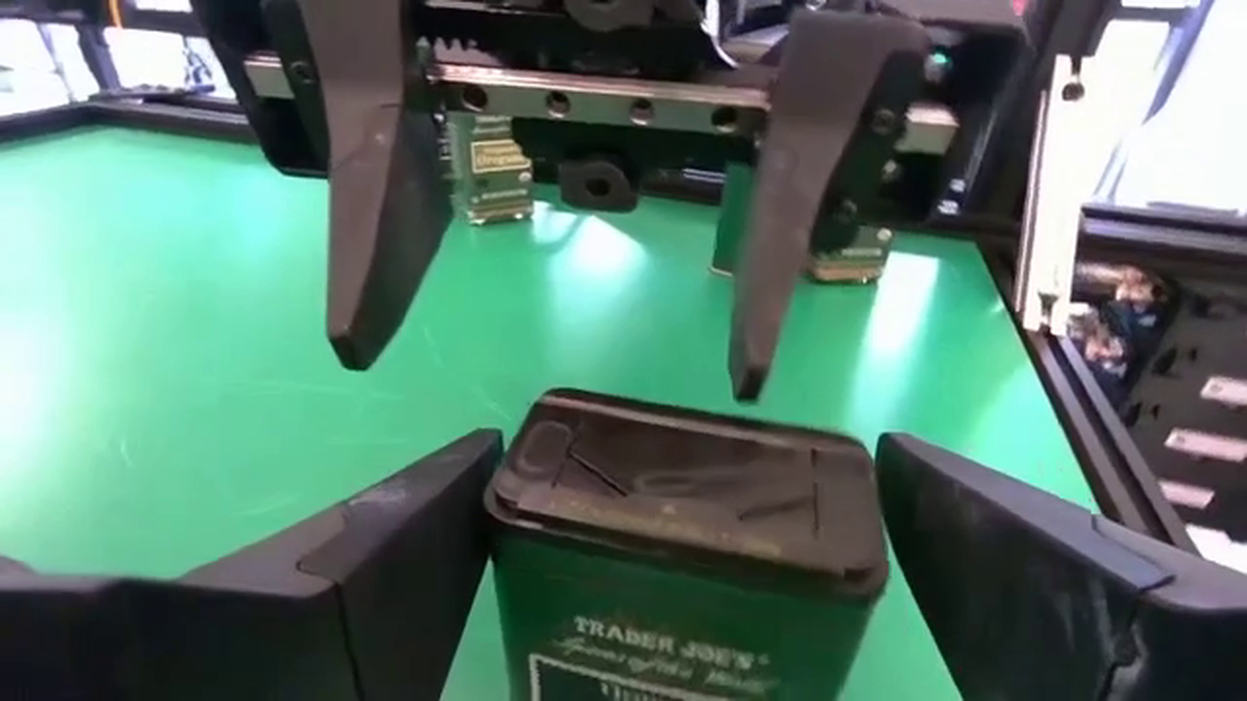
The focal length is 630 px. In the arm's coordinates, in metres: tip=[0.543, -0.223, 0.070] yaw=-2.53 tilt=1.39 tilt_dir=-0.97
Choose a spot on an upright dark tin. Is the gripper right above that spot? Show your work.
Upright dark tin: pixel (680, 555)
Where the gripper would land: below the picture
Gap right in the picture: about -0.004 m
Gap up in the picture: about -0.029 m, ignoring height (the point only appears above the landing spot because of the viewpoint)
Picture right, in the arm's axes = (cos(yaw), sin(yaw)) = (cos(-2.53), sin(-2.53)) = (-0.819, -0.574)
Picture up, in the arm's axes = (-sin(yaw), cos(yaw)) = (0.574, -0.819)
Move = gap right * picture right + gap up * picture up = -0.004 * (-0.819, -0.574) + (-0.029) * (0.574, -0.819) = (-0.013, 0.026) m
Goal = tip + move = (0.543, -0.223) + (-0.013, 0.026) = (0.530, -0.197) m
Distance to move = sqrt((-0.013)^2 + 0.026^2) = 0.029 m
Lined up (within 0.02 m)? 0.029 >= 0.02, so no
